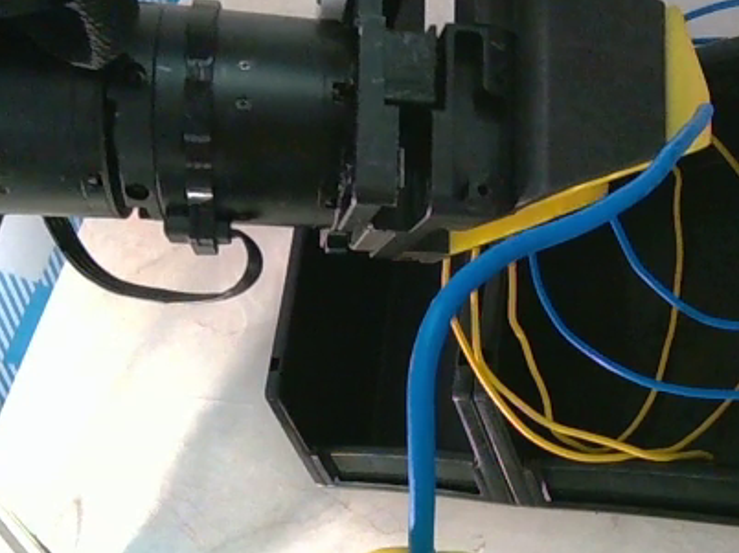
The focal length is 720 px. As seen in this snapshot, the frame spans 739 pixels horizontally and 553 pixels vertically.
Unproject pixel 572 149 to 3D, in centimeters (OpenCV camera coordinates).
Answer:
(4.4, -2.7, 15.5)

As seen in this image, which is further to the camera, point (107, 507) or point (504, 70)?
point (107, 507)

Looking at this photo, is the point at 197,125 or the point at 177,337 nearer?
the point at 197,125

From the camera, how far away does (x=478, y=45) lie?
0.530ft

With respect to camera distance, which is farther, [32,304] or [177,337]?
[32,304]

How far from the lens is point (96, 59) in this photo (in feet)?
0.534

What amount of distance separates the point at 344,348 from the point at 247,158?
0.234m

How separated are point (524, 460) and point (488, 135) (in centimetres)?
17.3

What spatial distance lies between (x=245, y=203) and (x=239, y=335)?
340mm

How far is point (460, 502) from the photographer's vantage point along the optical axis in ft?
1.194

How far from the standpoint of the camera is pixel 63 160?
0.170 m

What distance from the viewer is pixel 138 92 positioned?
169 millimetres

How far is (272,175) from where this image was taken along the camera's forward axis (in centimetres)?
17.8

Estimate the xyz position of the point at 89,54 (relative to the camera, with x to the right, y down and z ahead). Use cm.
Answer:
(-6.0, -4.8, 16.2)

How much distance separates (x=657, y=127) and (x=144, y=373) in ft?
1.589

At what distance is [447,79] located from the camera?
160 mm

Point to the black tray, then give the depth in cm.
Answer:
(383, 410), 41.1 cm

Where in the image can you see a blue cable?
[427, 428]

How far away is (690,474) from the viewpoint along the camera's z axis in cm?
25.6
